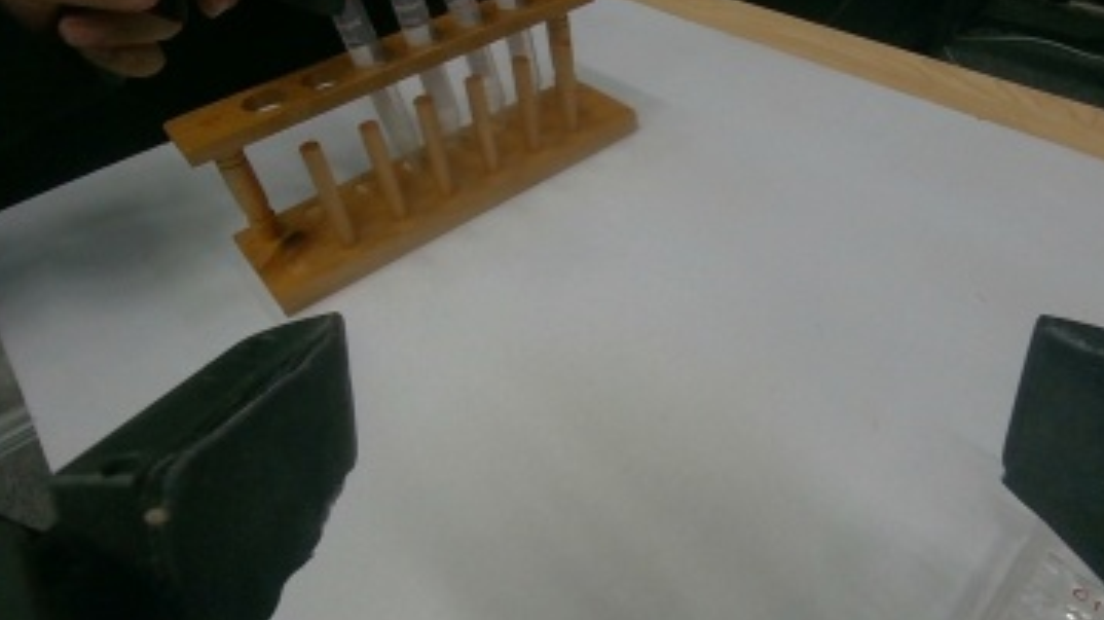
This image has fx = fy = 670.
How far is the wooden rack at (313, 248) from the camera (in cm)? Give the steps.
Actual size ≈ 20.7 cm
Edge pixels: (244, 210), (572, 46)
Apparent size = sqrt((572 - 244)^2 + (210 - 46)^2) = 367 px
Distance = focal length * actual size / apparent size = 670 * 20.7 / 367 = 37.8 cm
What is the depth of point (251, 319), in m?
0.34
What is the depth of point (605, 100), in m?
0.44
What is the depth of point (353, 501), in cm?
26.1
